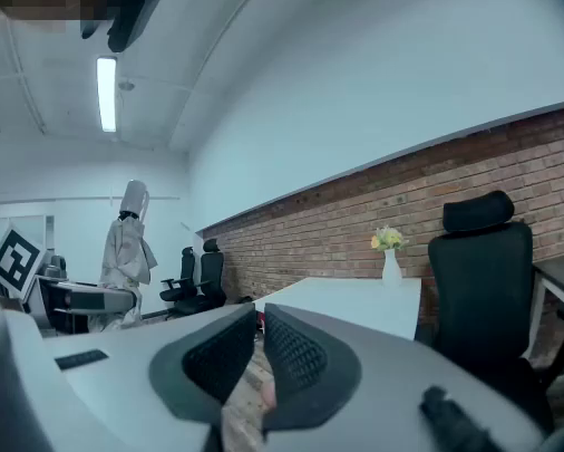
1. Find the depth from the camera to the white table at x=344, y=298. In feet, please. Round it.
3 ft, roughly.
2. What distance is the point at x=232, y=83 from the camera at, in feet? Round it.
6 ft, roughly.
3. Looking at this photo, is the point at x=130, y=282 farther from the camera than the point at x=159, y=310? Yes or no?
No.
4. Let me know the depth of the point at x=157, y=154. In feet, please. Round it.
It's 9 ft away.
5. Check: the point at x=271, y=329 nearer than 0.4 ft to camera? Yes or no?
Yes.
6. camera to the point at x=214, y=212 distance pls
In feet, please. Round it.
7 ft.
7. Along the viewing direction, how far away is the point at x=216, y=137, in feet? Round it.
Estimated at 7 ft.
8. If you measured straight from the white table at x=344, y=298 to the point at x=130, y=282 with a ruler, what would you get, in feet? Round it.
Straight line: 3 ft.
